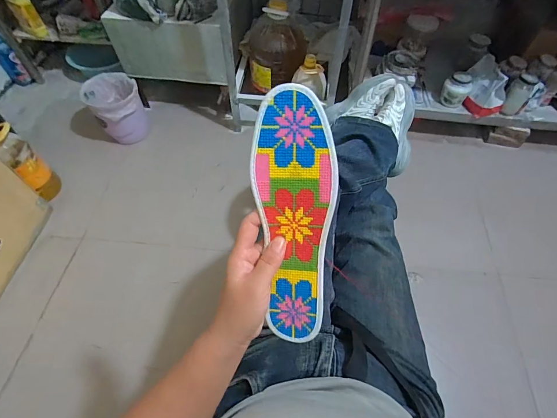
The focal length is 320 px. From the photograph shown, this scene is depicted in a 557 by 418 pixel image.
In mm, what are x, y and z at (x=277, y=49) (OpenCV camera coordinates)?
(-1, -646, 1310)

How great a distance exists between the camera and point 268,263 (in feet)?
0.98

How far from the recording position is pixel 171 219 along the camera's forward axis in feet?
4.10

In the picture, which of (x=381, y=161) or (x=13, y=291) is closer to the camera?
(x=381, y=161)

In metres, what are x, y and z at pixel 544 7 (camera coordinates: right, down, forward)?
(1.038, -0.786, 1.205)

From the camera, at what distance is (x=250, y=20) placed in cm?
164.1

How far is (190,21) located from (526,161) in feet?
4.74

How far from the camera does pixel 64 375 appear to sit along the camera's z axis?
3.301 feet

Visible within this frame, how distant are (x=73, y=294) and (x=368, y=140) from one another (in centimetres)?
108.0

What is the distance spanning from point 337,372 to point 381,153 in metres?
0.50

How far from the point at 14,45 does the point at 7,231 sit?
41.87 inches

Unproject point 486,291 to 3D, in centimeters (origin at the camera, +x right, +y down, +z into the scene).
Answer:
(83.8, 33.3, 124.7)

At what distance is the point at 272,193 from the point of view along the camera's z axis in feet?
1.01

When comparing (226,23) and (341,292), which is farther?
(226,23)

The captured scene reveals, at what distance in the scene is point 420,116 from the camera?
4.800 ft

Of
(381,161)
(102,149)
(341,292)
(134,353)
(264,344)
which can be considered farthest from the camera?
(102,149)

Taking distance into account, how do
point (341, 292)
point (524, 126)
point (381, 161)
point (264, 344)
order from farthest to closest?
point (524, 126) > point (381, 161) > point (341, 292) > point (264, 344)

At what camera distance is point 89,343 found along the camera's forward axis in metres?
1.05

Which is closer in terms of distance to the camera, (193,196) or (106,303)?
(106,303)

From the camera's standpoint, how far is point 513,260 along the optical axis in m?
1.19

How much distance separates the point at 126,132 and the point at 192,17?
546 millimetres

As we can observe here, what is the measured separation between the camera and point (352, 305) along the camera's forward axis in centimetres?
55.7

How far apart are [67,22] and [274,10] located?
1014 mm
